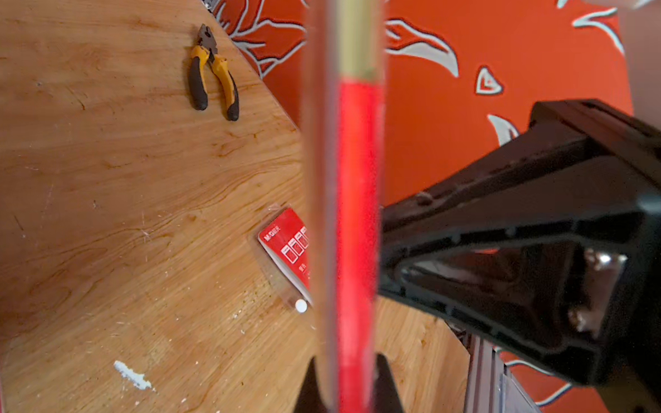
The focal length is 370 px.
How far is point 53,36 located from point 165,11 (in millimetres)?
184

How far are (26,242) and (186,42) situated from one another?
1.109ft

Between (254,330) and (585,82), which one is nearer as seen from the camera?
(254,330)

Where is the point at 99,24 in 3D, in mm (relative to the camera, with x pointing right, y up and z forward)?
(-259, 193, 413)

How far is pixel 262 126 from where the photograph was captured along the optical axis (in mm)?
530

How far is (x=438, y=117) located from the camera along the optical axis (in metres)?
0.568

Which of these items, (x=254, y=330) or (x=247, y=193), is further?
(x=247, y=193)

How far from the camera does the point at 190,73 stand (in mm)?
465

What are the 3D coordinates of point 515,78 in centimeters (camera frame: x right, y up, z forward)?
(26.5, 17.2, 50.7)

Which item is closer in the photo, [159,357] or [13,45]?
[159,357]

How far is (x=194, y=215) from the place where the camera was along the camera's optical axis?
1.213ft

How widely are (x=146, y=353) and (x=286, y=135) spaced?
344mm

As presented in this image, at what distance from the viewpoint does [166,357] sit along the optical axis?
0.291m

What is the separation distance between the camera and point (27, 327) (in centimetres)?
24.5

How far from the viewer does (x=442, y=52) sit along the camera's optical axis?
536mm

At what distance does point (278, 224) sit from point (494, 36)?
386 mm

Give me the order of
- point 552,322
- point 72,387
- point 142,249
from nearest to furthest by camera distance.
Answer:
point 552,322
point 72,387
point 142,249

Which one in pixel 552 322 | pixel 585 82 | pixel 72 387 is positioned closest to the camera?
pixel 552 322

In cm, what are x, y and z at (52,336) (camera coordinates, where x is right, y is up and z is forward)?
(-17.2, -7.4, 25.2)

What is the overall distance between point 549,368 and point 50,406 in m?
0.263

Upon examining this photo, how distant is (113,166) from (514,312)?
0.335m

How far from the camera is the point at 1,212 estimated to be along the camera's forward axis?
0.265 m

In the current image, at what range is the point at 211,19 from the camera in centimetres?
58.7
